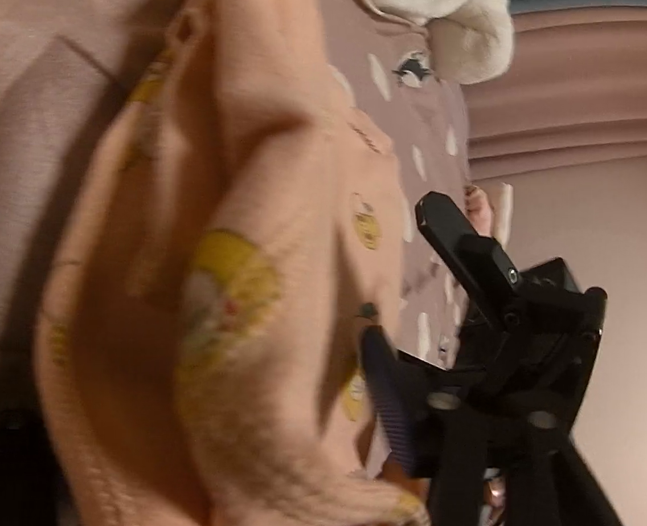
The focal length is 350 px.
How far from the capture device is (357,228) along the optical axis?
0.149m

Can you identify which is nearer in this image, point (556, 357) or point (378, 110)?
point (556, 357)

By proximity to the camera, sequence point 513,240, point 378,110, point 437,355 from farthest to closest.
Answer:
point 513,240
point 437,355
point 378,110

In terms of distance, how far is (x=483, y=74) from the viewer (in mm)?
521

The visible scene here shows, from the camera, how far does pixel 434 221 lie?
9.6 cm

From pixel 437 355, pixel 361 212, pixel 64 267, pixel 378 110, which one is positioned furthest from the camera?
pixel 437 355

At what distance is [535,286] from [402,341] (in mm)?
259

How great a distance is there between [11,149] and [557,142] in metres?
1.908

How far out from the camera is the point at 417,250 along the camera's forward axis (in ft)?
1.448

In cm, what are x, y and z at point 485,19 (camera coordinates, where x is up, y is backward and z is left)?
(39.9, -43.7, -28.9)

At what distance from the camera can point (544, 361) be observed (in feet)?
0.325

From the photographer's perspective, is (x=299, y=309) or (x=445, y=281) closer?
(x=299, y=309)

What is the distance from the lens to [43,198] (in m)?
0.057

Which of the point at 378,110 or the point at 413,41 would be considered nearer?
the point at 378,110

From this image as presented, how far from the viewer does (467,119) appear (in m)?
1.342

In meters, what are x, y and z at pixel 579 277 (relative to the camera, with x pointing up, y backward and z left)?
(-0.081, -1.216, -1.119)

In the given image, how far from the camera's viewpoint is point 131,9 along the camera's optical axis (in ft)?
0.254

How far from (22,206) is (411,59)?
1.923 ft

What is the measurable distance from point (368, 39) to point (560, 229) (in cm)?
145.4

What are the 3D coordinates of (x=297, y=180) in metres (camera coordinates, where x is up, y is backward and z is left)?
(0.016, -0.068, 0.005)

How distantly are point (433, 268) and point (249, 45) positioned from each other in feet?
1.730

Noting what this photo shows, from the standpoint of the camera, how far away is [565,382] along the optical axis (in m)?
0.097

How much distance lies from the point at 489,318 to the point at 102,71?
0.137 m
